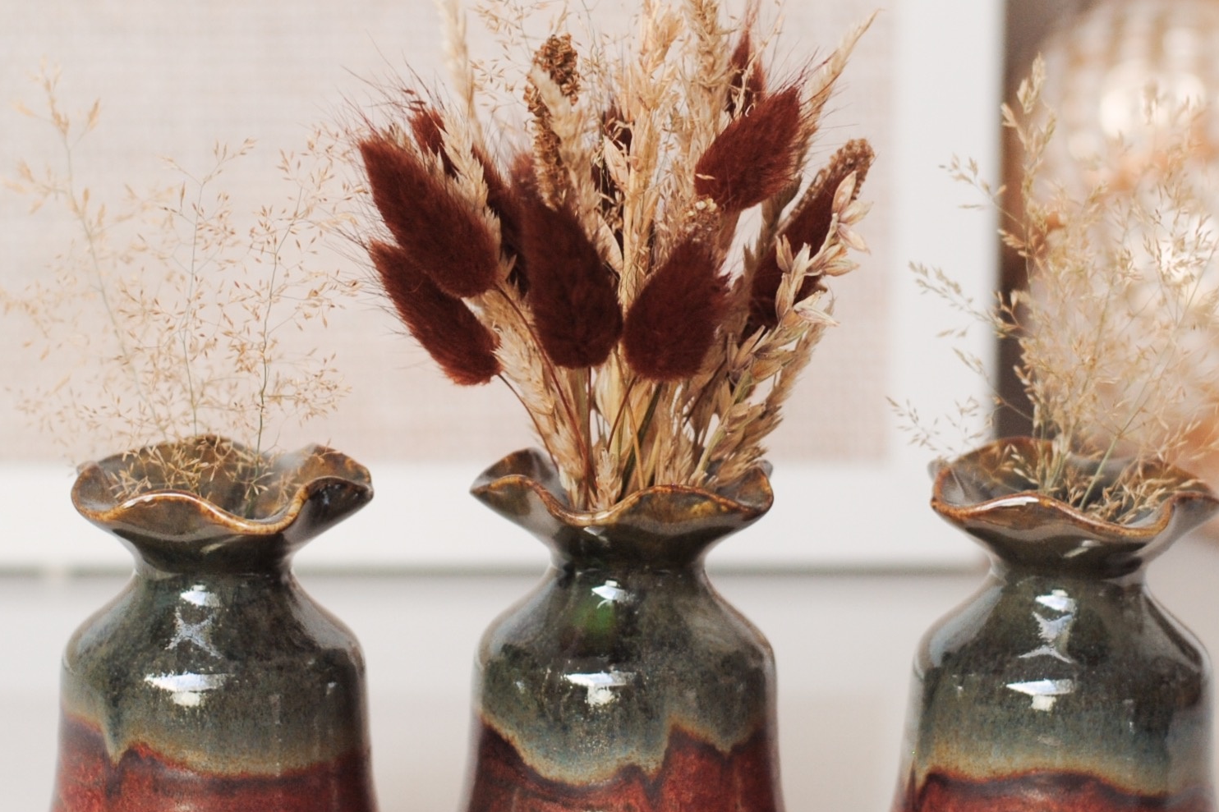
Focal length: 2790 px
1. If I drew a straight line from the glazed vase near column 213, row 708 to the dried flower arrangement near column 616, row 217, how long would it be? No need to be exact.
About 11 centimeters, straight-line.
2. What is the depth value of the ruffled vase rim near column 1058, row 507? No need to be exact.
I'd say 50 centimeters.
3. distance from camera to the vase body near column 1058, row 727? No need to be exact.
The camera is 50 centimeters from the vase body near column 1058, row 727.
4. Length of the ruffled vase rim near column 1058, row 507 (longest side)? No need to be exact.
That's around 5 centimeters.
